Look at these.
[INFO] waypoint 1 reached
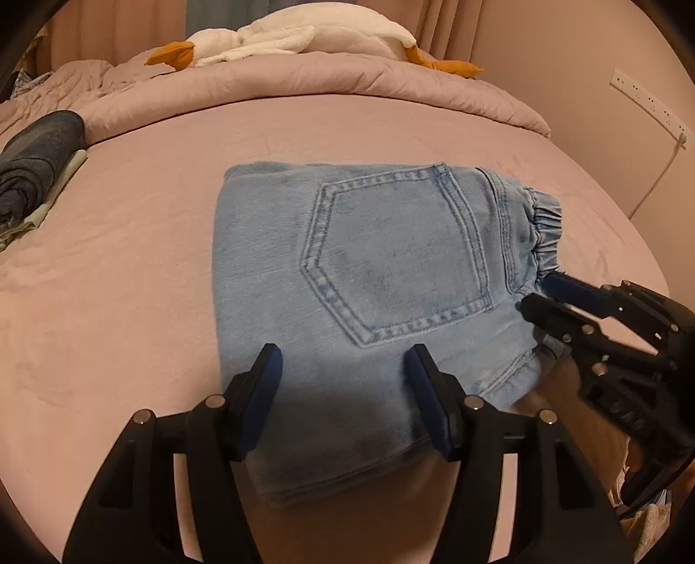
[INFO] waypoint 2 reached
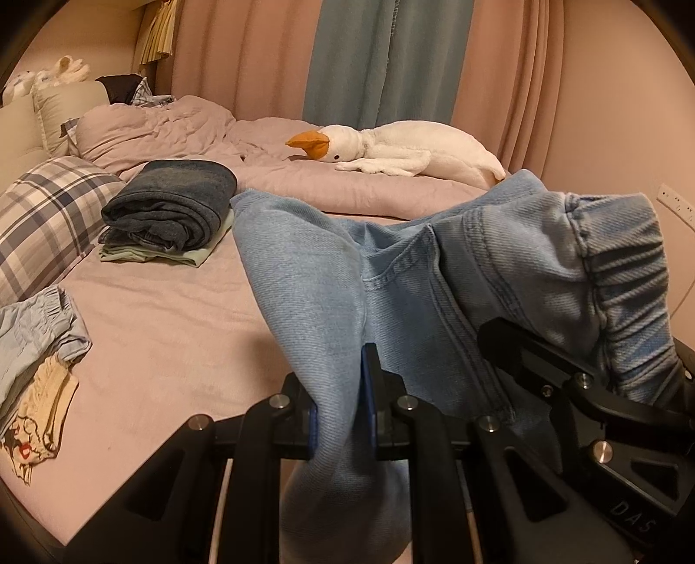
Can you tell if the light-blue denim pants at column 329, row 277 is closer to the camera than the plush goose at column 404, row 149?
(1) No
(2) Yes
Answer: 2
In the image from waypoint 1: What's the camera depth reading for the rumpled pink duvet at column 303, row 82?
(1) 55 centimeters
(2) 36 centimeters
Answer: 2
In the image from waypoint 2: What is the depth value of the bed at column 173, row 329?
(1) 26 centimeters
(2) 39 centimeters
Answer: 1
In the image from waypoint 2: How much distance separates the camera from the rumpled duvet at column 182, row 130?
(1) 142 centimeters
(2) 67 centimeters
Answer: 2
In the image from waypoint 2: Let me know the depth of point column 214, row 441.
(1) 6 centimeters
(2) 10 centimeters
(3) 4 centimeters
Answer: 1
